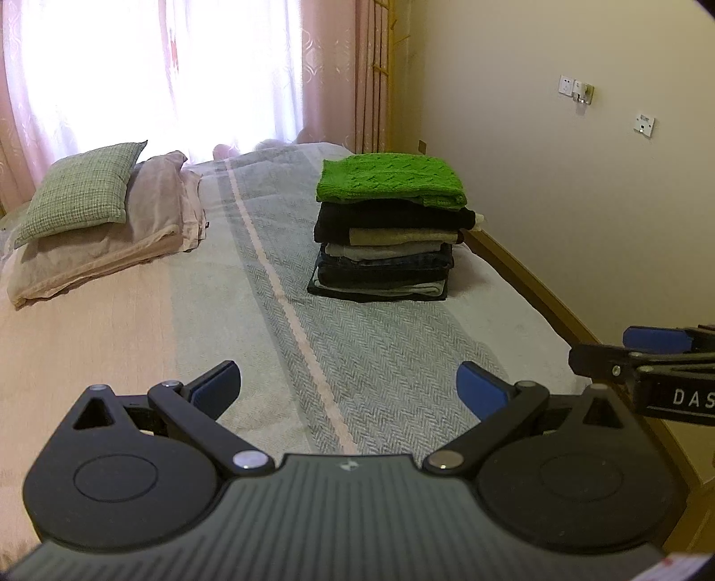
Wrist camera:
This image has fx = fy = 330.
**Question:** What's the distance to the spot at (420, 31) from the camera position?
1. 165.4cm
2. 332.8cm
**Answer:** 1

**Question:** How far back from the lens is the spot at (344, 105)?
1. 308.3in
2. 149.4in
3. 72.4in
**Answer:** 3

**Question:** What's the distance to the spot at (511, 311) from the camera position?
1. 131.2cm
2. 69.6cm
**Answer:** 2

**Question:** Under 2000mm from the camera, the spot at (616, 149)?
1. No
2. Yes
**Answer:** 2

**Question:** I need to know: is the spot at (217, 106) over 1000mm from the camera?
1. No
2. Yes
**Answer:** 2

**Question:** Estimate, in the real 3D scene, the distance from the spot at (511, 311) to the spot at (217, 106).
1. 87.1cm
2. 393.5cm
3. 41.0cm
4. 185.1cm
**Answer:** 4

